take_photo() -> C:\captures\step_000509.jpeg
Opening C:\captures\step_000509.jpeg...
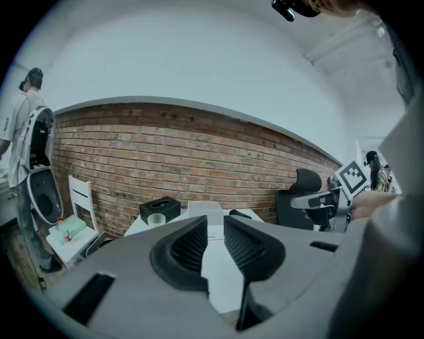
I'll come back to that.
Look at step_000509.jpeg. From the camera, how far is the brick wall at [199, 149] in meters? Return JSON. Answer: {"result_m": 0.632}
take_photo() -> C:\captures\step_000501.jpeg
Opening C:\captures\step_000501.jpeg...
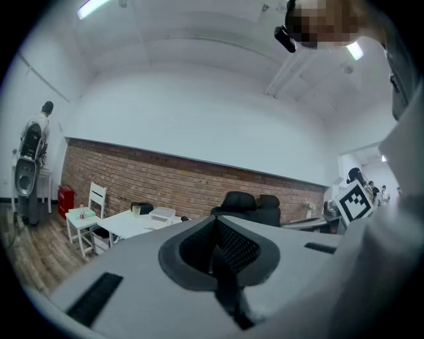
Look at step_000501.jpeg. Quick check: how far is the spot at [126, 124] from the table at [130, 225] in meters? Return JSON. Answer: {"result_m": 1.124}
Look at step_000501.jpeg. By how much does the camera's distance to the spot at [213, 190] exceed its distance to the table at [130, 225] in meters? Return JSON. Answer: {"result_m": 0.561}
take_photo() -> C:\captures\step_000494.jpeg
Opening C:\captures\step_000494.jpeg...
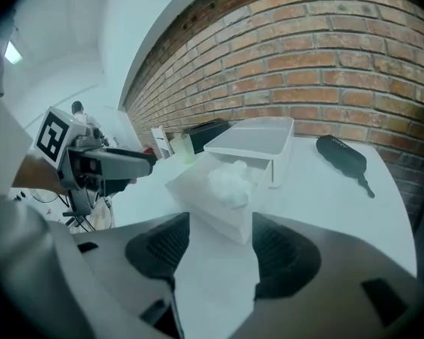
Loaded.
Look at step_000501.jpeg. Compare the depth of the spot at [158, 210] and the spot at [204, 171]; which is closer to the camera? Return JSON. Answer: {"result": "spot at [158, 210]"}
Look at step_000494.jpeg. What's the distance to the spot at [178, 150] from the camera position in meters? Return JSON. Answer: {"result_m": 0.403}
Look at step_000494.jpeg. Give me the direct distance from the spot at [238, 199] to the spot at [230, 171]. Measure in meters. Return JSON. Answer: {"result_m": 0.077}
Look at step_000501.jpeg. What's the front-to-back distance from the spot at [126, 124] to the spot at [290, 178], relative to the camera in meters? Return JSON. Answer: {"result_m": 0.219}
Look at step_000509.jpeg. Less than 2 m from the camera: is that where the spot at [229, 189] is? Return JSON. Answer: {"result": true}
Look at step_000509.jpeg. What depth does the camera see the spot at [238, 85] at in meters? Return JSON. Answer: {"result_m": 0.485}
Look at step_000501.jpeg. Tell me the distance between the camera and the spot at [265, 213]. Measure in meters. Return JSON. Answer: {"result_m": 0.985}
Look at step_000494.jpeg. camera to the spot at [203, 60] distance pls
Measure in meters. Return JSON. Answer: {"result_m": 0.397}
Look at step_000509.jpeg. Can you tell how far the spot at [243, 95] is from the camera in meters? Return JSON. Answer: {"result_m": 0.499}
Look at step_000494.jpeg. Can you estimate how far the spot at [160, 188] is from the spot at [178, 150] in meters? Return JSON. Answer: {"result_m": 0.149}
